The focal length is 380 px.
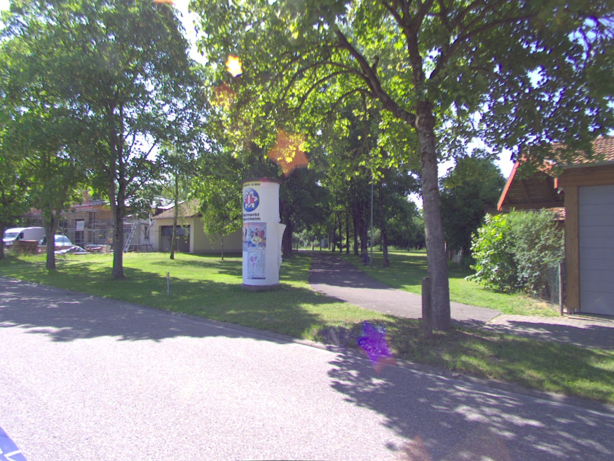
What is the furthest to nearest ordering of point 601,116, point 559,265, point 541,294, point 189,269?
1. point 189,269
2. point 541,294
3. point 559,265
4. point 601,116

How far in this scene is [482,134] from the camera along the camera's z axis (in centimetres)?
882

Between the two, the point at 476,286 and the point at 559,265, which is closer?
the point at 559,265

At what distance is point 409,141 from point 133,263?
63.6ft

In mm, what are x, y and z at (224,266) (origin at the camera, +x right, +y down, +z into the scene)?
(-4929, 2100, 22607)

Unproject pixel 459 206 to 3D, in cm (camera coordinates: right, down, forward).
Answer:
(830, -128, 2148)

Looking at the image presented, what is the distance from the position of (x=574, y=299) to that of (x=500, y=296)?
5.81ft

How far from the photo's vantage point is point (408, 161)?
32.8 ft

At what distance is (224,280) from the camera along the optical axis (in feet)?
48.7

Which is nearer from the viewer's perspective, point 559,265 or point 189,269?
point 559,265

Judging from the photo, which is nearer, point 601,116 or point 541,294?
point 601,116

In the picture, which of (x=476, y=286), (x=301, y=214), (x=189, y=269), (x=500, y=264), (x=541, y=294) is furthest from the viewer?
(x=301, y=214)

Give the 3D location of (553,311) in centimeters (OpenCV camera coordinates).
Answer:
(535, 172, 865)

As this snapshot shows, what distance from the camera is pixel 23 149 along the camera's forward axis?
410 inches

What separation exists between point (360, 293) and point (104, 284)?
29.6ft

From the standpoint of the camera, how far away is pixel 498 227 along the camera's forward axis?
11969mm

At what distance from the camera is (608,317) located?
8169 mm

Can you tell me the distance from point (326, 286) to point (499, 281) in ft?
17.3

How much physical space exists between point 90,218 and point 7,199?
21.7 m

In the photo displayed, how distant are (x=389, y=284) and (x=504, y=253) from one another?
3.94 m

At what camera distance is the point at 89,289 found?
12166 millimetres

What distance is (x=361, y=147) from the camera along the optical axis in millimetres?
9293

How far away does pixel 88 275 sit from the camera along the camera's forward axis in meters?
16.8
